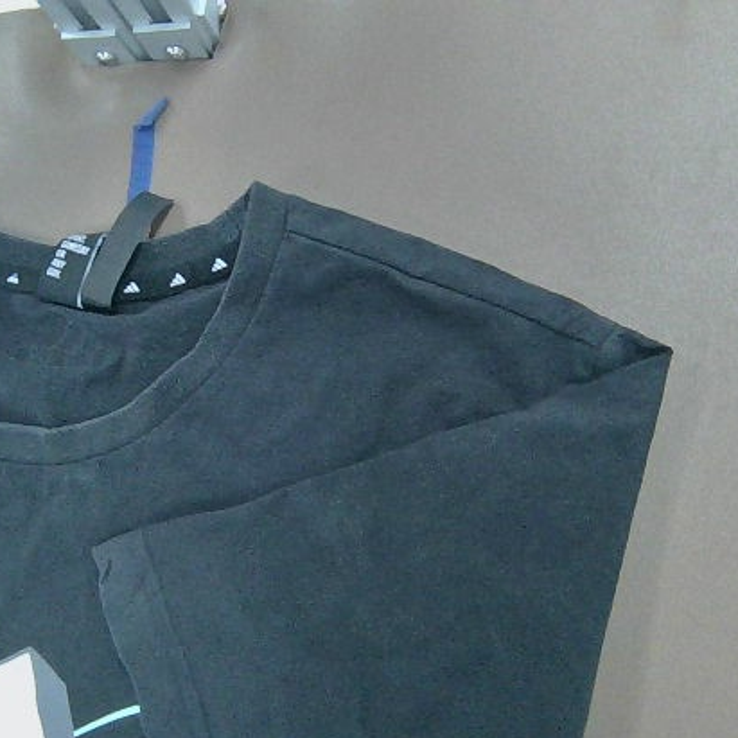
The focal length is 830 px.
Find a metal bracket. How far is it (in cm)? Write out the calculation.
Position in the image: (106, 31)
Edges: (60, 33), (219, 33)
Size in pixels = 219 - 60 = 159 px
True size ≈ 6.8 cm
Depth = focal length × true size / size in pixels = 830 × 6.8 / 159 = 35.5 cm
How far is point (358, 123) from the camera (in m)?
0.33
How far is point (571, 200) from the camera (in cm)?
30.3
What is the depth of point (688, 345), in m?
0.28
